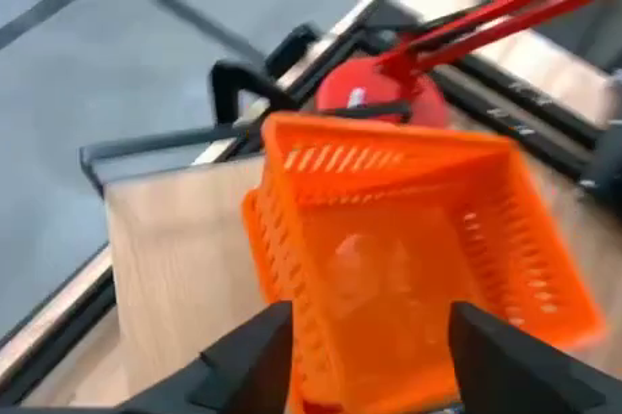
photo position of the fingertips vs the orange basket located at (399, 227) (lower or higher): Lower.
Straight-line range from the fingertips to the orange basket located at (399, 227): 19.0 centimetres.
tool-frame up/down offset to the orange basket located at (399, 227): Down: 3.3 centimetres.
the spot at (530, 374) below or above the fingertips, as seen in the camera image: Below.
